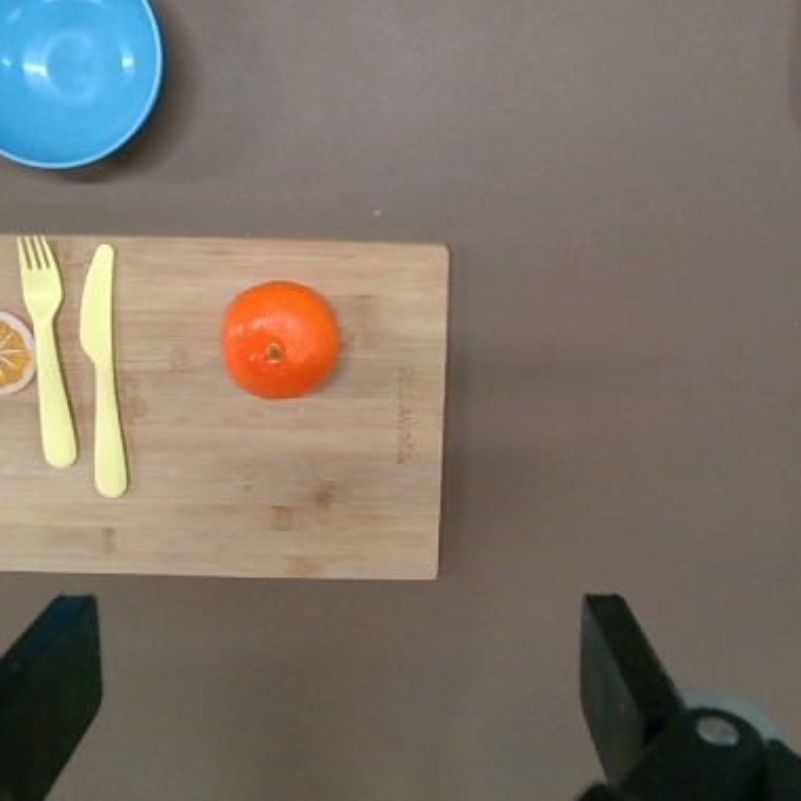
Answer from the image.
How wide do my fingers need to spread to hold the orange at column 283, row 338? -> 7.2 cm
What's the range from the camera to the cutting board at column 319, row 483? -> 57.0 cm
